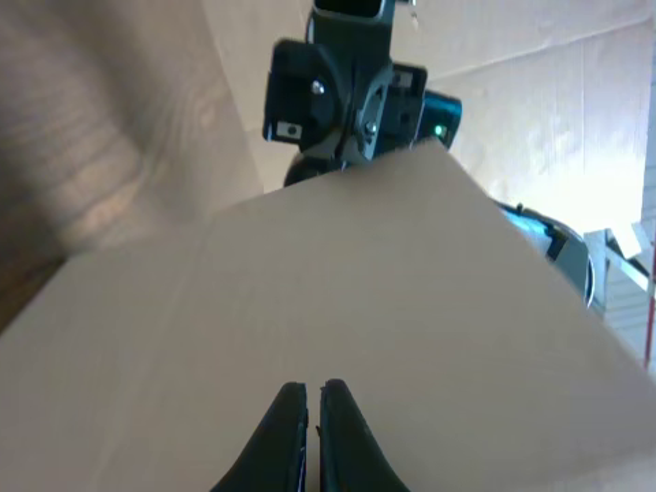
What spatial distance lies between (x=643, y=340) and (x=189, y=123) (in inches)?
169.46

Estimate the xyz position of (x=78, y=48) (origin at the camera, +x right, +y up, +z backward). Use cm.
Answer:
(-20.2, 16.0, -34.9)

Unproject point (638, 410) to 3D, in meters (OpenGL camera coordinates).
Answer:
(0.058, -0.031, -0.084)

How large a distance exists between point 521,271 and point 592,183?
976 millimetres

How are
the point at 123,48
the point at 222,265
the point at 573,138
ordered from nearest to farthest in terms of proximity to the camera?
the point at 222,265 < the point at 123,48 < the point at 573,138

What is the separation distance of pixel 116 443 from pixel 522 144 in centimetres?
95.1

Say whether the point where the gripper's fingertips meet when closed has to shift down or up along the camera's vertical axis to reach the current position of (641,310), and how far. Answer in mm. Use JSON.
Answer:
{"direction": "down", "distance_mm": 490}

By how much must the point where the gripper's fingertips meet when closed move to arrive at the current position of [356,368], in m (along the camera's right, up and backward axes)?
(0.012, 0.002, -0.020)

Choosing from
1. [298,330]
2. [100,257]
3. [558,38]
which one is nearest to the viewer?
[298,330]

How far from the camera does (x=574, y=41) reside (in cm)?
82.6

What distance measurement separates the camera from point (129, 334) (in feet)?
0.538

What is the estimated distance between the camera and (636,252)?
330.9 cm

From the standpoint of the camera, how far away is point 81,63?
34.8 centimetres

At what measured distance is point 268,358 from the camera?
5.04 inches

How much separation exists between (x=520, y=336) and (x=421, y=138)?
27.2 centimetres

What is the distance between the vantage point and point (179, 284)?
18.4cm

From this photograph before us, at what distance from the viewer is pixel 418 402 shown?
0.328 feet

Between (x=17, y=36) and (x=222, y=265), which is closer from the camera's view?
(x=222, y=265)

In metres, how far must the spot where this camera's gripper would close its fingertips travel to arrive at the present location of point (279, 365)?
0.030

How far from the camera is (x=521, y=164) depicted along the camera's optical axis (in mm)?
933

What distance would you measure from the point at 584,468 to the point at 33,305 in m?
0.248

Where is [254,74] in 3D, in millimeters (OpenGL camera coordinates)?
(-140, 327, -842)

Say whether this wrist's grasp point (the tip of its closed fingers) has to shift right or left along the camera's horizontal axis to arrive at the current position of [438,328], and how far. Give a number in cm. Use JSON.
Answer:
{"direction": "right", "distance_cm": 3.4}

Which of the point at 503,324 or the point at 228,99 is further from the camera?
the point at 228,99

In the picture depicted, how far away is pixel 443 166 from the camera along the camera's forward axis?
0.657 ft

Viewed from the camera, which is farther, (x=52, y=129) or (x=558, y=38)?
(x=558, y=38)
